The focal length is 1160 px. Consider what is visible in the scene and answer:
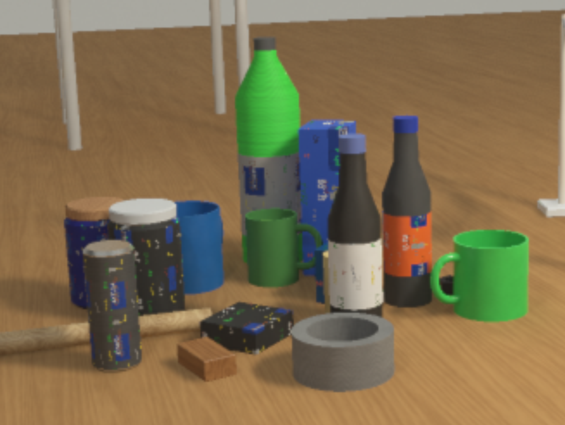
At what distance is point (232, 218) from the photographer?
189.9cm

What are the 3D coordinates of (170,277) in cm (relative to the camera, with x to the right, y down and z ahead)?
(-13.3, 7.7, 139.0)

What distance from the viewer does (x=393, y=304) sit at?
1426 mm

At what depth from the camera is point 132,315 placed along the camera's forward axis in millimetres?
1245

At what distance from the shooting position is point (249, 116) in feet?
5.17

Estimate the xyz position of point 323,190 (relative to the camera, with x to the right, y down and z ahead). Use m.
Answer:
(0.055, -0.028, 1.533)

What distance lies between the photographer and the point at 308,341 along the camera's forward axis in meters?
1.18

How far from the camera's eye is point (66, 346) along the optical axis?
1328 mm

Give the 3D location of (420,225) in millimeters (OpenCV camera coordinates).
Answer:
(167, 16, 1397)

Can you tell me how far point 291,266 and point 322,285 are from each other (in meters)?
0.10

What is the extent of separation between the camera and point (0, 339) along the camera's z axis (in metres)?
1.31

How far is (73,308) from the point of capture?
1.48 metres

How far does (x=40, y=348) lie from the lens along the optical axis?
1.32 metres

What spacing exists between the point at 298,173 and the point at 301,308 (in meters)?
0.25

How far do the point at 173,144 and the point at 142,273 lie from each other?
1234mm
